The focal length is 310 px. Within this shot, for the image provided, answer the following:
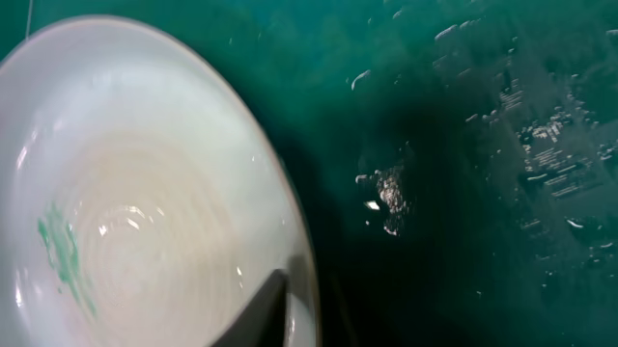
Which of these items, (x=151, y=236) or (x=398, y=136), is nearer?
(x=398, y=136)

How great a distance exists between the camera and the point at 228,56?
0.356ft

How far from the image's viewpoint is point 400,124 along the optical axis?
89 millimetres

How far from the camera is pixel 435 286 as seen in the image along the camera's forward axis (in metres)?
0.088

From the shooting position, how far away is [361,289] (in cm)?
9.5

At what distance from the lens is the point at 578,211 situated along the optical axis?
7.5 centimetres

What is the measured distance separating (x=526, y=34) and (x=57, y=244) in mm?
194

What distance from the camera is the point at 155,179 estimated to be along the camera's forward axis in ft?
0.398

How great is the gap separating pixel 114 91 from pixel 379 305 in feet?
0.413

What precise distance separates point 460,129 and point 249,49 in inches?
2.79

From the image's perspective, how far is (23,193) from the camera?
5.86 inches

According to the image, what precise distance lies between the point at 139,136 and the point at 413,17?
0.106 m

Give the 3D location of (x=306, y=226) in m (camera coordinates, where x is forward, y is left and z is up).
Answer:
(0.101, 0.000, -0.017)

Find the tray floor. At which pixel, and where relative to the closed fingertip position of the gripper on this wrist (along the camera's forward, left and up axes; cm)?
(483, 193), offset (-1.3, -4.7, 2.9)

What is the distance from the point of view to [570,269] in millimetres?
76

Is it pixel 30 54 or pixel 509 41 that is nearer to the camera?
pixel 509 41

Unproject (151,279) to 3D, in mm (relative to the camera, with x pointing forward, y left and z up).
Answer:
(122, 61, -42)

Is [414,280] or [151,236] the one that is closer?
[414,280]
